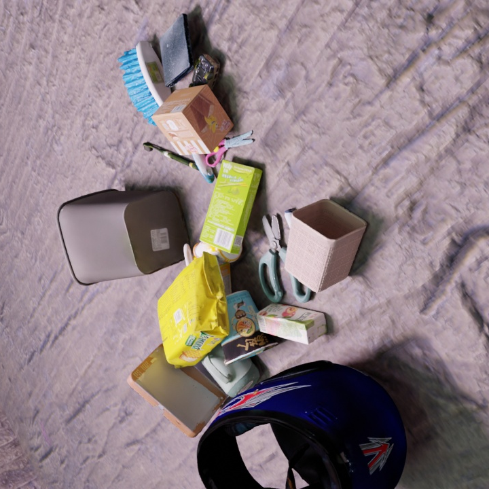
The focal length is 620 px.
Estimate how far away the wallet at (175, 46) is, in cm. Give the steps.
Opposite edges: (185, 13), (170, 88)
Real span across the view ≈ 13.8 cm
Span in the image = √((185 - 170)² + (88 - 13)²) = 76 px
Depth = focal length · real span / span in the image = 620 · 13.8 / 76 = 112.6 cm
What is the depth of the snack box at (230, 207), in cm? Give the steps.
Opposite edges: (242, 164), (218, 250)
Real span across the view ≈ 16.1 cm
Span in the image = √((242 - 218)² + (250 - 164)²) = 89 px
Depth = focal length · real span / span in the image = 620 · 16.1 / 89 = 112.2 cm
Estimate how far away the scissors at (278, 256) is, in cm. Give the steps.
Opposite edges: (263, 216), (302, 303)
Real span across the view ≈ 16.8 cm
Span in the image = √((302 - 263)² + (303 - 216)²) = 95 px
Depth = focal length · real span / span in the image = 620 · 16.8 / 95 = 109.6 cm
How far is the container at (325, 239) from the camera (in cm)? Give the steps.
Opposite edges: (336, 202), (305, 286)
Real span across the view ≈ 13.9 cm
Span in the image = √((336 - 305)² + (286 - 202)²) = 90 px
Depth = focal length · real span / span in the image = 620 · 13.9 / 90 = 95.8 cm
